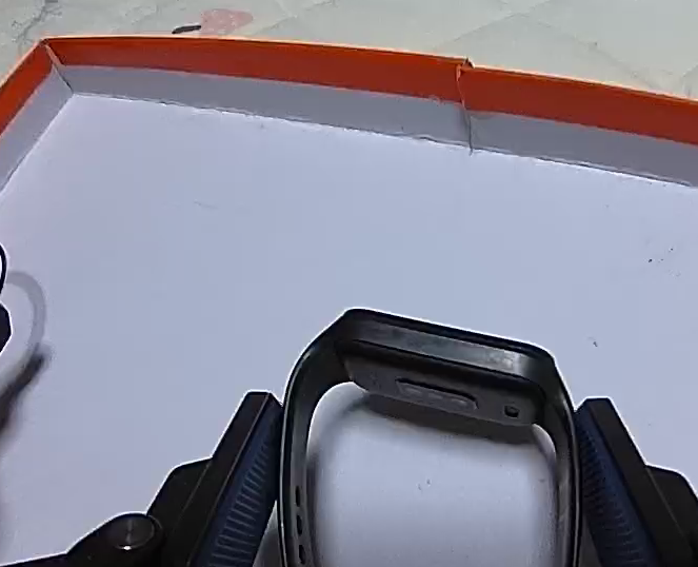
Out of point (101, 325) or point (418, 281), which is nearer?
point (418, 281)

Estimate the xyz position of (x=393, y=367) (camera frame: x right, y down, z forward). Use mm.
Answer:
(9, 17, 128)

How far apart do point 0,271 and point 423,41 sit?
185mm

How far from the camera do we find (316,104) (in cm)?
21.2

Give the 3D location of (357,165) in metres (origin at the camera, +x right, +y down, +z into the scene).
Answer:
(0.002, -0.037, 0.203)

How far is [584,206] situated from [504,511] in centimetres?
8.8

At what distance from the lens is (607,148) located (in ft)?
0.566

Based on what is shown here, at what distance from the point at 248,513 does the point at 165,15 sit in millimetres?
267

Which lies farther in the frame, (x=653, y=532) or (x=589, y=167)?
(x=589, y=167)

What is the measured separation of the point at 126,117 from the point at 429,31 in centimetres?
12.7

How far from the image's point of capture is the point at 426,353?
0.124 m

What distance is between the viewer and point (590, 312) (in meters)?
0.158

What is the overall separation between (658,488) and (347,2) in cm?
23.5

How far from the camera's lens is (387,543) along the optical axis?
0.143 m

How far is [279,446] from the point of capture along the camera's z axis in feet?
0.396

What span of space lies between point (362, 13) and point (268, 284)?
0.130 meters

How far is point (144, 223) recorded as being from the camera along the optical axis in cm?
21.5

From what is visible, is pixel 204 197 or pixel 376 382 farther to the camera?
pixel 204 197

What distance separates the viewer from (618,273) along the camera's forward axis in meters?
0.161

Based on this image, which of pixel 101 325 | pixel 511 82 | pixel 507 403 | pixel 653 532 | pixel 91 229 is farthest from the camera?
pixel 91 229

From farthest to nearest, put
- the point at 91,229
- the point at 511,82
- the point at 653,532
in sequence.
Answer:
the point at 91,229
the point at 511,82
the point at 653,532

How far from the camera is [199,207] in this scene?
0.696 feet

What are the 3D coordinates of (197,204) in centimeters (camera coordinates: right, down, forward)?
(-5.1, -2.6, 21.3)
